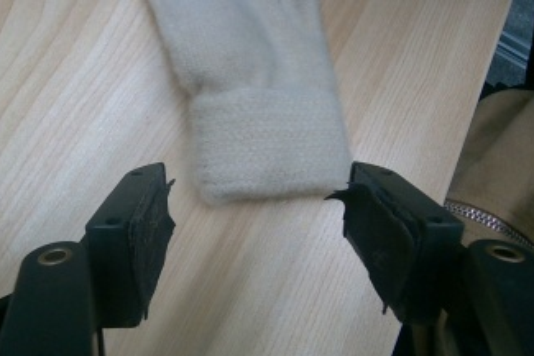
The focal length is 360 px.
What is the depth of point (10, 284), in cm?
15.3
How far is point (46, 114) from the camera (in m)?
0.175
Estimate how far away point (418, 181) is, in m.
0.189
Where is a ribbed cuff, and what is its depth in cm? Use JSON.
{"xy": [270, 135], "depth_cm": 16.8}
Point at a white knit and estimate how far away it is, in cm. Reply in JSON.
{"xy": [245, 45], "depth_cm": 17.1}
